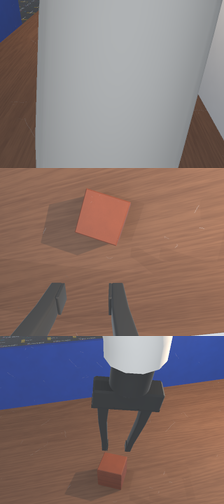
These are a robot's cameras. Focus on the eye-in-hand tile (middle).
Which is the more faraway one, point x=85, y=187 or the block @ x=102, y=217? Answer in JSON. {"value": "point x=85, y=187"}
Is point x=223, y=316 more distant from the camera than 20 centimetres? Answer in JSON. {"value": true}
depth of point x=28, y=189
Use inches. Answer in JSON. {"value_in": 10.9}
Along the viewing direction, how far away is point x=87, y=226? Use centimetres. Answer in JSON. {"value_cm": 22.1}
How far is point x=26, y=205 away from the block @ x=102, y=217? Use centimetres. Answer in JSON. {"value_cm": 14.4}
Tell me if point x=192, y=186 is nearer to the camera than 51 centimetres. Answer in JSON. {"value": true}
